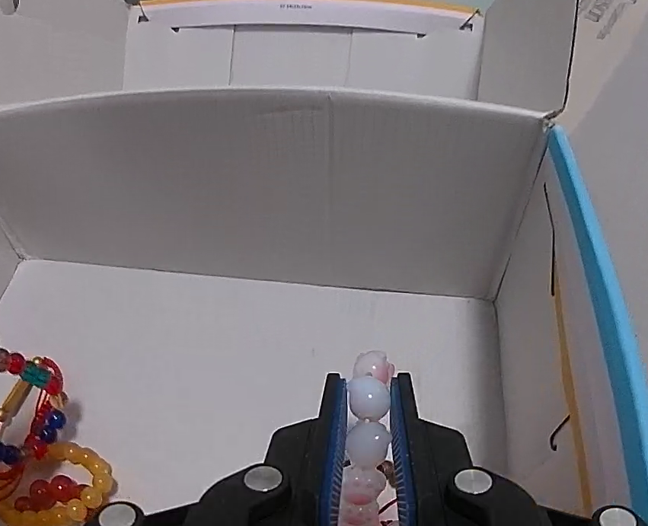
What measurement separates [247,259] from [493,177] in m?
0.138

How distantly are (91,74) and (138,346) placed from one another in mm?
265

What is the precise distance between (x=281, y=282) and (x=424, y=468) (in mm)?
196

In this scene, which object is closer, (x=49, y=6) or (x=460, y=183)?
(x=460, y=183)

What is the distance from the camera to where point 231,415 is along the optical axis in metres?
0.217

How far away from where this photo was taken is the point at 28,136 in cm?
21.4

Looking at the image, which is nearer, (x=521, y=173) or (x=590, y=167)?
(x=521, y=173)

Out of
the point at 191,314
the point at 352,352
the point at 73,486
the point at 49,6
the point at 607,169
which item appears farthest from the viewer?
the point at 607,169

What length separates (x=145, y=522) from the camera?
0.065 meters

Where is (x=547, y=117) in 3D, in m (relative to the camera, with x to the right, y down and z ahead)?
(0.089, -0.060, 0.169)

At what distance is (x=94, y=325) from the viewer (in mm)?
255

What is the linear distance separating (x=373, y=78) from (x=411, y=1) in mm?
83

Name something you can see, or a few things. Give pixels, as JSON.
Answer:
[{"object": "yellow bead bracelet", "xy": [71, 495]}, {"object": "pale pink bead bracelet", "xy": [366, 441]}]

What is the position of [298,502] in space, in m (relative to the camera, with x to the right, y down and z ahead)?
(-0.005, 0.041, 0.073)

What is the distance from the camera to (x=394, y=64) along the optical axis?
380 millimetres

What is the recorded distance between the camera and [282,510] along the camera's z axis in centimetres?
7.1

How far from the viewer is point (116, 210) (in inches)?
9.68

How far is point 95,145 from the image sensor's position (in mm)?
214
